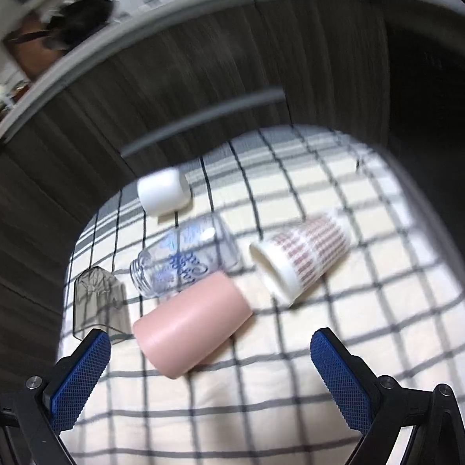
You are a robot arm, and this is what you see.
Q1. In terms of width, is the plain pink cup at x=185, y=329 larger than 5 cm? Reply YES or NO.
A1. YES.

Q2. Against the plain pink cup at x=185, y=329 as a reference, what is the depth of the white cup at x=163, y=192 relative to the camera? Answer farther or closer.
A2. Farther.

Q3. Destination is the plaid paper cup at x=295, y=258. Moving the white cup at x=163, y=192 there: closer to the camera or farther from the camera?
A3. Closer.

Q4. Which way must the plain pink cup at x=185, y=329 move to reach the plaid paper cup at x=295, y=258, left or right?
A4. Right.

